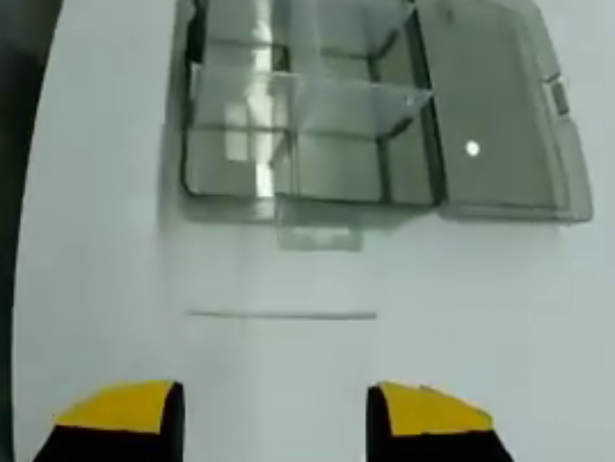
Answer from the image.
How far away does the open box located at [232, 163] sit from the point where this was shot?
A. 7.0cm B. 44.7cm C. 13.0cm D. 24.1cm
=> D. 24.1cm
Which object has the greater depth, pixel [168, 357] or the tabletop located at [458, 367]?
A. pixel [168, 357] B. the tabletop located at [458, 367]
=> B. the tabletop located at [458, 367]
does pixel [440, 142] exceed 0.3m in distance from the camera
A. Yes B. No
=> B. No
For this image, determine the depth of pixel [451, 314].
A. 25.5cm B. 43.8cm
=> A. 25.5cm
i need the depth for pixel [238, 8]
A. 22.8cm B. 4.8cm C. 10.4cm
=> A. 22.8cm
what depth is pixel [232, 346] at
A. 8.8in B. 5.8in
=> A. 8.8in
